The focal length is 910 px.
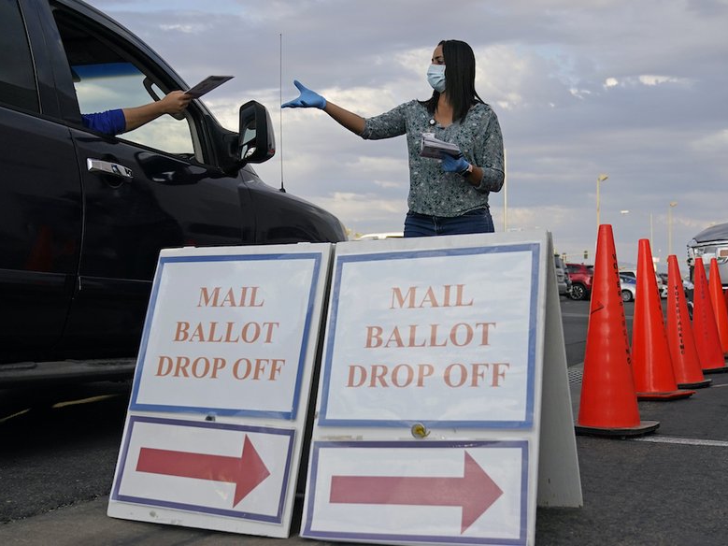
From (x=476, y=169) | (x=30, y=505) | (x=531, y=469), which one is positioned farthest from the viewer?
(x=476, y=169)

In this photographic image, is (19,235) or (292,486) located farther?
(19,235)

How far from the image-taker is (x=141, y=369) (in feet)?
11.0

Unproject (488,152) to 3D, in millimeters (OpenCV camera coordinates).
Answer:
(597, -577, 4373)

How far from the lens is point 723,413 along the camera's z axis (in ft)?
17.8

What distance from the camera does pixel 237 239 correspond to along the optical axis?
480 cm

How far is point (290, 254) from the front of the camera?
3326mm

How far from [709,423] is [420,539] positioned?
298 centimetres

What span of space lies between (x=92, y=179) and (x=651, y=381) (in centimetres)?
405

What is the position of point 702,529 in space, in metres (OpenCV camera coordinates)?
(1.07, 0.81, 2.89)

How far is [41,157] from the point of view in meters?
3.68

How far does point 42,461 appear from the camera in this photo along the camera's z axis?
4.01 metres

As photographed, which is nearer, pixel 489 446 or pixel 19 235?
pixel 489 446

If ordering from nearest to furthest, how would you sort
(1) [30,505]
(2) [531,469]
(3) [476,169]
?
(2) [531,469] → (1) [30,505] → (3) [476,169]

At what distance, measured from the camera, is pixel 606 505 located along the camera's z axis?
322 centimetres

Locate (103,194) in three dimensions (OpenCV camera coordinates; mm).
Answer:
(-1139, -341, 3959)

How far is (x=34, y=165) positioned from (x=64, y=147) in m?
0.21

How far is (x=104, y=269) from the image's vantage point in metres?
3.98

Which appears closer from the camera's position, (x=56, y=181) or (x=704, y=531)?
(x=704, y=531)

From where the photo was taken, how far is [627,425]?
15.1ft

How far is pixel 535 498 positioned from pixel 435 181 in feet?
6.82

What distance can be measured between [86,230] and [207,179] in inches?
37.5

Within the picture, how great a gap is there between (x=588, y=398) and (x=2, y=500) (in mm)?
2873
